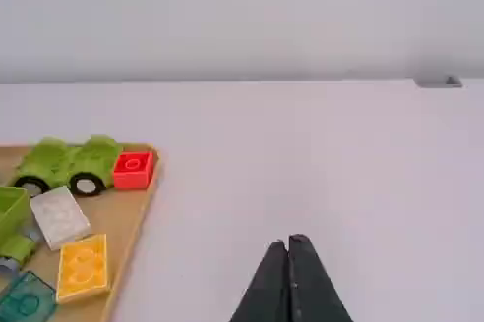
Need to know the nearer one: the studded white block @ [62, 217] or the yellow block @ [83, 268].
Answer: The yellow block.
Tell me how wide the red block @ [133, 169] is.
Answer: 36 mm.
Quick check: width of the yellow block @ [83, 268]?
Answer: 33 mm.
